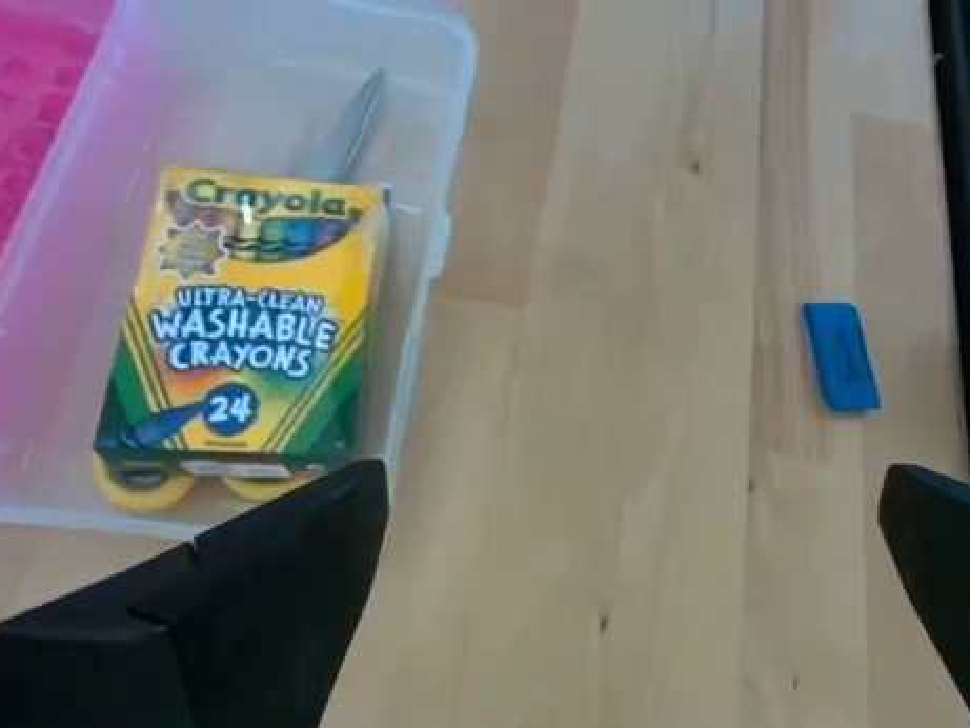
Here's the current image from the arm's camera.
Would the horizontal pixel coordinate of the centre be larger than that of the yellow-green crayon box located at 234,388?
yes
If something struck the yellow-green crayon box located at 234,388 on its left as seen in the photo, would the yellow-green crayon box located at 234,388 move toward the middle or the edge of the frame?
the middle
